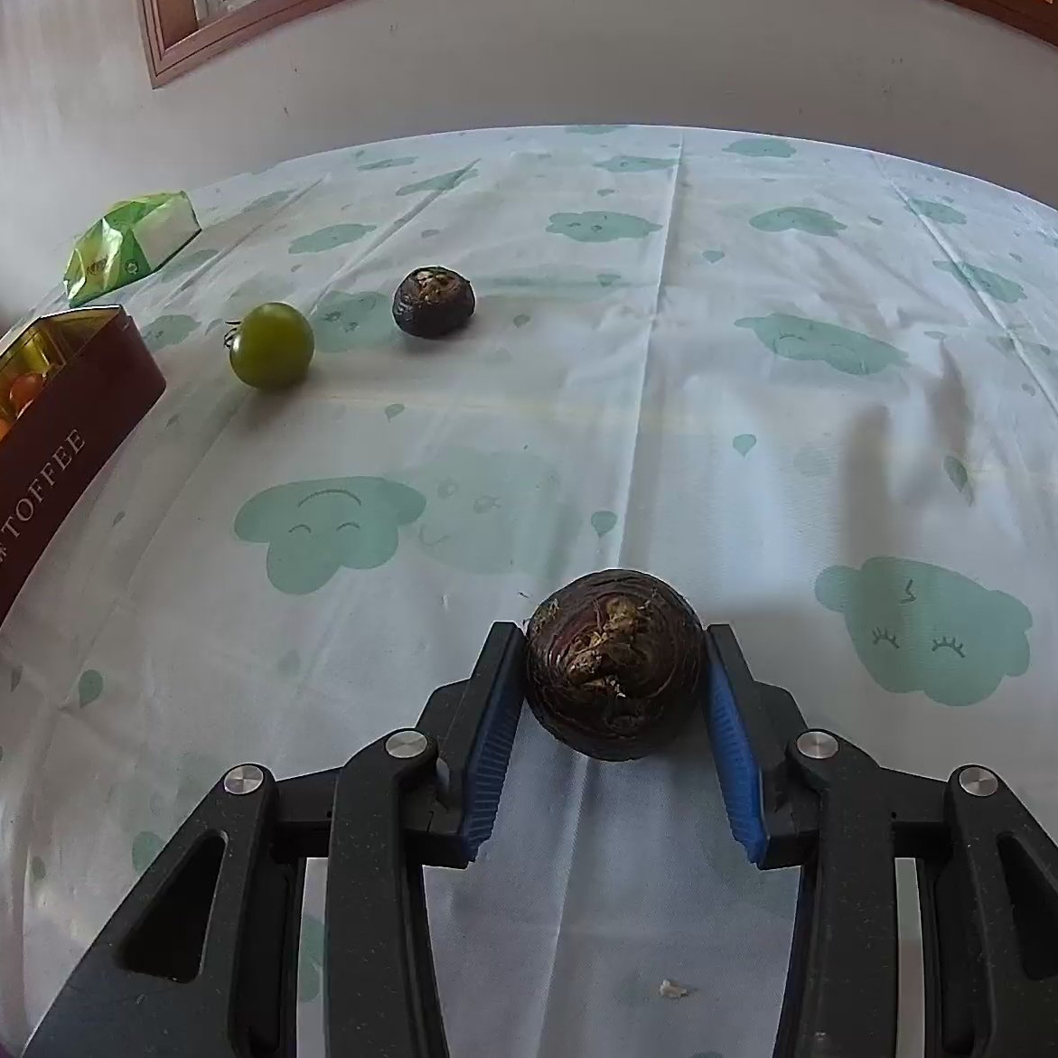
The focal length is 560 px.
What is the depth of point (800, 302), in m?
0.232
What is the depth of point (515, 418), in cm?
18.4
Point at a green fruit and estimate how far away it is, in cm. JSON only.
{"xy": [272, 346], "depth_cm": 18.8}
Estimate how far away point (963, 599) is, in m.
0.133
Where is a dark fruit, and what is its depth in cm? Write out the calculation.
Location: (613, 643)
Endpoints: (526, 664), (705, 664)
Size in pixels = 705 - 526 = 179 px
Physical size ≈ 3.6 cm
Depth = focal length * physical size / size in pixels = 560 * 3.6 / 179 = 11.3 cm
